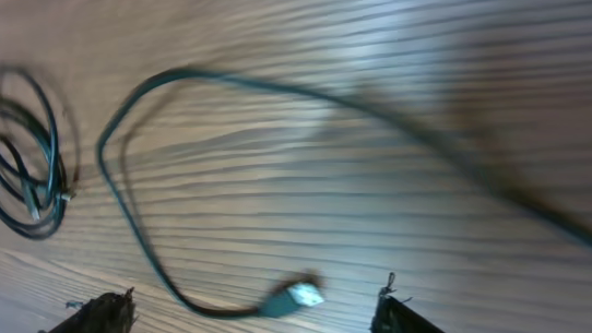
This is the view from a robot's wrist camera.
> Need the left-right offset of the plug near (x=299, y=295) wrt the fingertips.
Right 2.6 cm.
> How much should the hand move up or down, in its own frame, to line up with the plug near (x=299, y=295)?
Down 7.7 cm.
